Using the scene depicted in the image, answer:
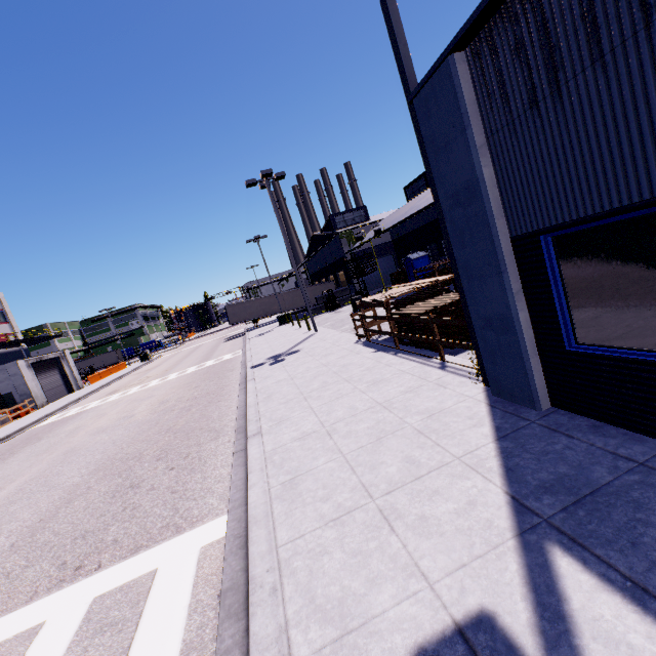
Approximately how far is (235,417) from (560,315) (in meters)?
8.69

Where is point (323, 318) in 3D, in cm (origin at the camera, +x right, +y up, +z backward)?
(-42, 89, -2991)

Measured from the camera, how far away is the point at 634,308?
345 cm

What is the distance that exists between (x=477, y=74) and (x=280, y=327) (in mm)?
30158

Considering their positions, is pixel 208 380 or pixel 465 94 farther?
pixel 208 380

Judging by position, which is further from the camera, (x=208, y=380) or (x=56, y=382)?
(x=56, y=382)

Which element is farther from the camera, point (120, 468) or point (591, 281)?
point (120, 468)

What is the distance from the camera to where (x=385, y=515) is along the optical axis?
3762mm

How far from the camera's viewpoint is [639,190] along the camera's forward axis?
9.77 ft

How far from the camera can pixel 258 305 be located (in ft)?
145

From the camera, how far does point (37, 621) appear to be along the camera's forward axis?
168 inches

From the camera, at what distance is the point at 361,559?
329 cm

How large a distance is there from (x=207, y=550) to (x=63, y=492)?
6638 millimetres

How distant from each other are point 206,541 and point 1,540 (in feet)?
18.8

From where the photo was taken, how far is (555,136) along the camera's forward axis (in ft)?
11.5

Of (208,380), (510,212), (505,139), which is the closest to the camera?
(505,139)

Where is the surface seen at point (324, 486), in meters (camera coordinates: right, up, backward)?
(-0.05, -2.26, -4.67)

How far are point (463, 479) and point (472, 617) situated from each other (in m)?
1.59

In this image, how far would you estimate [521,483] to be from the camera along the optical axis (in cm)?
358

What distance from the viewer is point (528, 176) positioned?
12.9 feet

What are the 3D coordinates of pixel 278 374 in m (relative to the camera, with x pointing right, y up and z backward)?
(-1.91, -1.79, -12.61)

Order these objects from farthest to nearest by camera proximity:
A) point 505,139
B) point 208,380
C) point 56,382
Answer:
point 56,382
point 208,380
point 505,139

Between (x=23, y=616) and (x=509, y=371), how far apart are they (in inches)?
303
